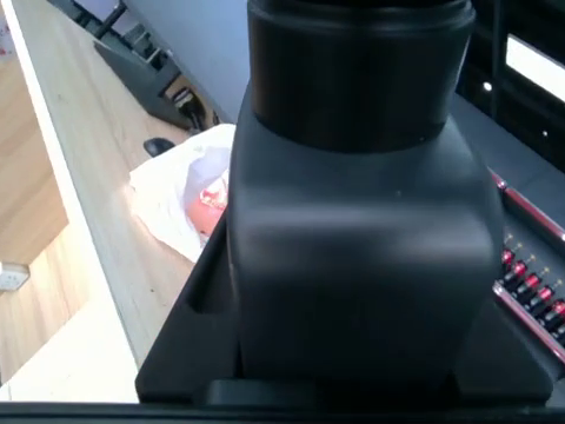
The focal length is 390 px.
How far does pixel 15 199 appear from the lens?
1.110m

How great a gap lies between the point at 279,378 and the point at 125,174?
52.1 centimetres

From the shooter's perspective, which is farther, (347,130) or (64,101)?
(64,101)

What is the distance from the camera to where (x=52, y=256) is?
125.4 cm

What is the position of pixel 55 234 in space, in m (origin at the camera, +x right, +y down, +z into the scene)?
(-0.723, 0.073, 1.253)

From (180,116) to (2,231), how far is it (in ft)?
2.163

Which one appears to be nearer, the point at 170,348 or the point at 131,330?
the point at 170,348

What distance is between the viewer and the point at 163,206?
51.0 cm

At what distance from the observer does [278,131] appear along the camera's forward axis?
63mm

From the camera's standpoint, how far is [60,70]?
62.7 cm

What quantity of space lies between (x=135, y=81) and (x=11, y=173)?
45.8 cm

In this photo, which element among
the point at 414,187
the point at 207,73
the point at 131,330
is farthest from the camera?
the point at 207,73

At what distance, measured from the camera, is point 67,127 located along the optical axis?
50.4 centimetres

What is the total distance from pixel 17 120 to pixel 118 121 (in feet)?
1.599

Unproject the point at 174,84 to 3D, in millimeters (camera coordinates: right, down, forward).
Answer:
(-270, -320, 979)

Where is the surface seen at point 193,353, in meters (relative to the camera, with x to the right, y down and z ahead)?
(-0.017, 0.026, 0.072)

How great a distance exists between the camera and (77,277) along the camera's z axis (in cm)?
119.6

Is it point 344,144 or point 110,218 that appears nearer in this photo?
point 344,144

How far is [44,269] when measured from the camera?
1257mm

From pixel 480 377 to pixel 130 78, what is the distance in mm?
976

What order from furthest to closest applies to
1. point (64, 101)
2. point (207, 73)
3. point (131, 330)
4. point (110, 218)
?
point (207, 73) > point (64, 101) > point (110, 218) > point (131, 330)

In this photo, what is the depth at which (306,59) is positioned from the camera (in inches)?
2.13

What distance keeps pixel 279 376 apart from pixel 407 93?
0.050 meters
